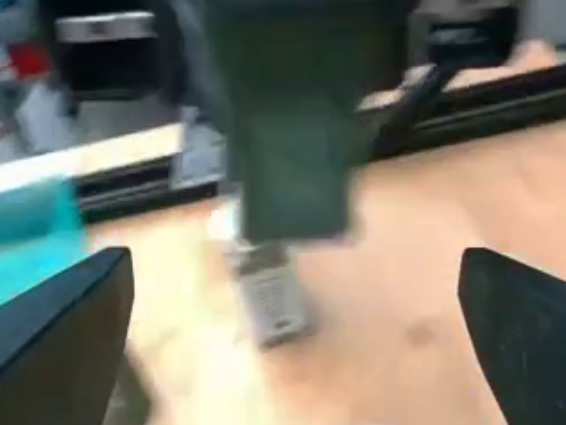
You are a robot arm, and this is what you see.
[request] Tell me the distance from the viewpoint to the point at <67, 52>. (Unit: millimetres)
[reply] 220 mm
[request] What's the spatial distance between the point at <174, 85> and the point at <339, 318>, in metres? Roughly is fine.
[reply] 0.27 m
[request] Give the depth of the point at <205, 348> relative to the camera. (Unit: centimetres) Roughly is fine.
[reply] 44 cm
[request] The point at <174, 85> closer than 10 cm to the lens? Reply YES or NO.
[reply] NO
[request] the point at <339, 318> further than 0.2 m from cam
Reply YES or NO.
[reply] YES
